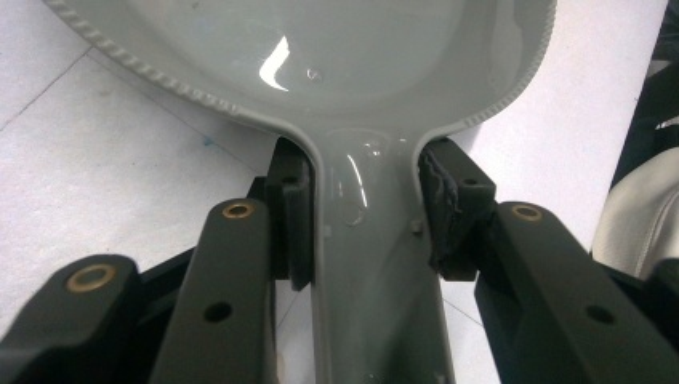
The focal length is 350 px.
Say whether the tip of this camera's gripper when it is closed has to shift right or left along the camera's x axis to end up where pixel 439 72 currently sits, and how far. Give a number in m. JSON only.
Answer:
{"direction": "right", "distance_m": 0.033}

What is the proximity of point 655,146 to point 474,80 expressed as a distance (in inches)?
11.92

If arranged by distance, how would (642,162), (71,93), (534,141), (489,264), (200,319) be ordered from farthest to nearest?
(642,162) → (534,141) → (71,93) → (489,264) → (200,319)

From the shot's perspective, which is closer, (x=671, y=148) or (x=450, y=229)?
(x=450, y=229)

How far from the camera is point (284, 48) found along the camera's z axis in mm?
112

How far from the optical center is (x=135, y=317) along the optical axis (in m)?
0.060

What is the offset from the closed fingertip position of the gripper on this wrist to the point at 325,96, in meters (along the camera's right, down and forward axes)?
(-0.009, -0.027, 0.007)

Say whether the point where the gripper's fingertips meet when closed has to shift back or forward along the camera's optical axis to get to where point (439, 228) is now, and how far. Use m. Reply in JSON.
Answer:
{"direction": "back", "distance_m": 0.022}

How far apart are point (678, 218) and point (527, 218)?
276 mm

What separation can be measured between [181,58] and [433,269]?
91 millimetres

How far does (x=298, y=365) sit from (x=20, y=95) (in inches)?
4.35

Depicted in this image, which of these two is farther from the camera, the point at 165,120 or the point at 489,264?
the point at 165,120

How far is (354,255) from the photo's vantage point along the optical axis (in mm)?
87

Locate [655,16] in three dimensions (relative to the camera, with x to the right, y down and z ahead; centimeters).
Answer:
(18.7, -10.4, 20.5)

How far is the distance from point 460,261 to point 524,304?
0.025 meters

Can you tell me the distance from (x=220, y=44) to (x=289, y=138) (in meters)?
0.041

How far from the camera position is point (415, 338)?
7.7cm

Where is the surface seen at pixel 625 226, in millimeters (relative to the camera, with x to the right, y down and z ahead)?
(227, 27, 273)

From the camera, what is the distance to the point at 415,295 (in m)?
0.083

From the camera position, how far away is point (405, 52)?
0.429ft

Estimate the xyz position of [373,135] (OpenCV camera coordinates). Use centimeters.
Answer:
(1.0, -1.7, 10.1)

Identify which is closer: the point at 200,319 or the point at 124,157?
the point at 200,319

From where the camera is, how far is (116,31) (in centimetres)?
8.2

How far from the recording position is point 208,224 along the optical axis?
0.072 m

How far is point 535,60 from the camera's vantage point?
116 mm

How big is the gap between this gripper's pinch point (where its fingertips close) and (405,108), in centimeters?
3.2

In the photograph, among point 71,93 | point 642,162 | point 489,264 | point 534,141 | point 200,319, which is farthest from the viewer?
point 642,162
